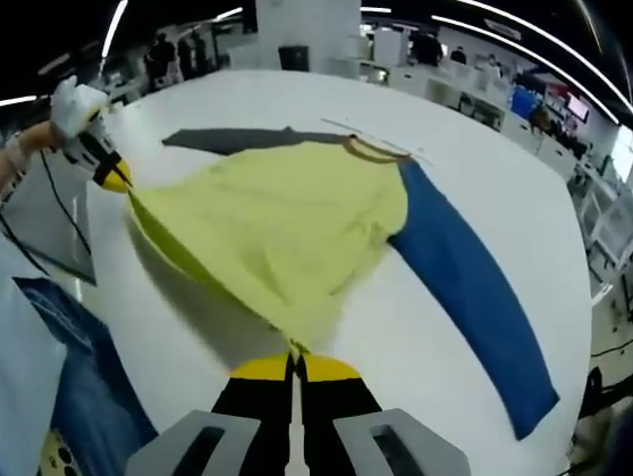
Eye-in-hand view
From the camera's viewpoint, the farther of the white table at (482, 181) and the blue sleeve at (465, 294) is the white table.
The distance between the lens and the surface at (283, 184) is 34 centimeters.
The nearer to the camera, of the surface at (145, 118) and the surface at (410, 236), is the surface at (410, 236).
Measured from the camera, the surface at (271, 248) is 24 centimeters away.
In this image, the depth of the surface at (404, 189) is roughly 34 centimeters.
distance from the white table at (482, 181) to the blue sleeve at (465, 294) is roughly 30 centimeters
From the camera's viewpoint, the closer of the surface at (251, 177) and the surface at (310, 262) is the surface at (310, 262).
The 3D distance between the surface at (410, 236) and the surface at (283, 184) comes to 19 centimeters.
